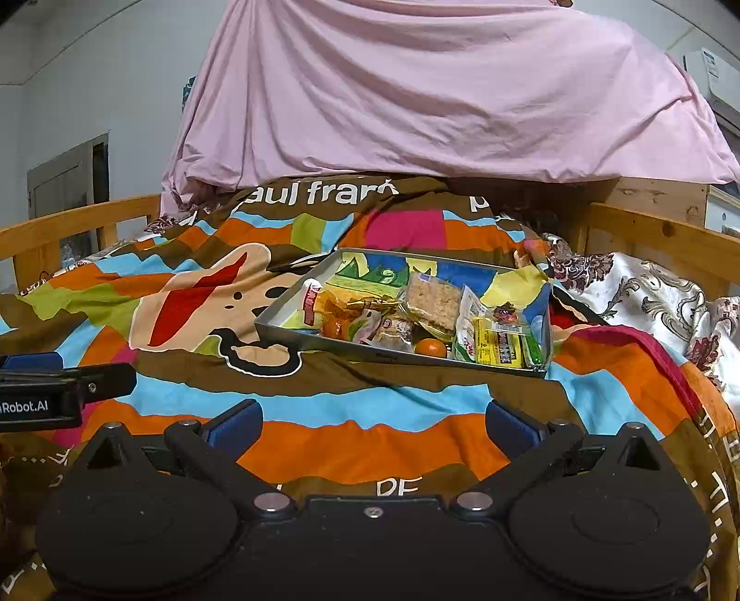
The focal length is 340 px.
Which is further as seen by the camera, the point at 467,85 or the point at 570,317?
the point at 467,85

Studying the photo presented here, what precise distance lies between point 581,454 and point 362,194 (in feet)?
2.208

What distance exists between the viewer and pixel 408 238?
24.10 inches

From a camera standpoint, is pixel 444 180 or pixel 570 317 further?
pixel 444 180

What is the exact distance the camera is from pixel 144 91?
0.971 metres

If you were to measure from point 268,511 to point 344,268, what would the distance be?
1.824 ft

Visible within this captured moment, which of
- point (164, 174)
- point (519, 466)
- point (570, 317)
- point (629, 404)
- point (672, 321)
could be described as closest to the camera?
point (519, 466)

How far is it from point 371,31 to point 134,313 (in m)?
0.862

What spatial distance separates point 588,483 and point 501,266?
21.57 inches

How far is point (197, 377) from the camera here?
0.339 metres

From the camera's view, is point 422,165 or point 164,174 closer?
point 422,165

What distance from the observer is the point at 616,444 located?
70 millimetres

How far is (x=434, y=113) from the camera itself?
67.1 cm

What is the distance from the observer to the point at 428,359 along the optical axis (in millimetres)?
336

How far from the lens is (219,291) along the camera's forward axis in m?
0.484

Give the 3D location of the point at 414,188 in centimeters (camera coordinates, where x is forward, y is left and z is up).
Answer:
(67.6, -8.2, 26.8)

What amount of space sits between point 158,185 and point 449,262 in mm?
1229

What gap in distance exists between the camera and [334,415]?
29.8 centimetres

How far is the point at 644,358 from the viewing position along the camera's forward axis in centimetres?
22.7

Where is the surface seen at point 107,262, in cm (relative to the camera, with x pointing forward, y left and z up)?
(45.2, 45.0, 9.5)

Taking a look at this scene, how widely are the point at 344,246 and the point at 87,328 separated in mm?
446

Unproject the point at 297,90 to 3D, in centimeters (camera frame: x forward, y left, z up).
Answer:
(80.9, 21.9, 64.9)

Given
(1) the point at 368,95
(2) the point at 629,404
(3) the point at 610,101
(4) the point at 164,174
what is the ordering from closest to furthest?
(2) the point at 629,404
(3) the point at 610,101
(1) the point at 368,95
(4) the point at 164,174
